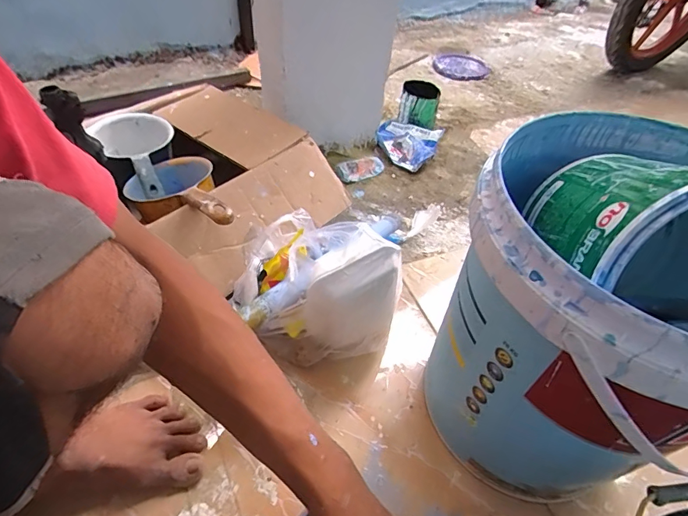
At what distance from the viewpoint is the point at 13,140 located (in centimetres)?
24.5

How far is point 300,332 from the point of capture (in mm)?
572

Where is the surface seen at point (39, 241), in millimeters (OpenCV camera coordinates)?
(-133, -7, 183)

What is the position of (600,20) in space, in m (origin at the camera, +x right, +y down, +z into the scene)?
(1.071, -0.991, 1.750)

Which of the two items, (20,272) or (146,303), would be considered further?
(146,303)

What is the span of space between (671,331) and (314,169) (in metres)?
0.596

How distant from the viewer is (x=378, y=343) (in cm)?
60.6

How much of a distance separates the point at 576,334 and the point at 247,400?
247mm

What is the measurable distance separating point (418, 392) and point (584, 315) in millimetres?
361

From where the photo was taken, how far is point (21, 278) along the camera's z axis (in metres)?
0.167

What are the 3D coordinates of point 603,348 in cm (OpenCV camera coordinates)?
(17.4, 6.1, 28.1)

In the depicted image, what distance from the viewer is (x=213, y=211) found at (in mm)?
571

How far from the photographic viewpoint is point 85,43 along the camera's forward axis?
1.226 metres

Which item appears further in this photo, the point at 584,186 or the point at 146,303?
the point at 584,186

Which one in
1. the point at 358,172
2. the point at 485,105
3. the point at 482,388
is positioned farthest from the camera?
the point at 485,105

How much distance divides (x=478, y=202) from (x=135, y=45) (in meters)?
1.328

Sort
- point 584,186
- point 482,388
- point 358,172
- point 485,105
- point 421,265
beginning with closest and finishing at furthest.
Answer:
point 584,186
point 482,388
point 421,265
point 358,172
point 485,105

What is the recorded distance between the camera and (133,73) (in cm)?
129.8

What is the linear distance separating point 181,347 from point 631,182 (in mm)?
389

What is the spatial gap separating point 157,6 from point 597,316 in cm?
145.8

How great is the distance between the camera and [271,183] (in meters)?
0.705

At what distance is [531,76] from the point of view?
137.3 centimetres
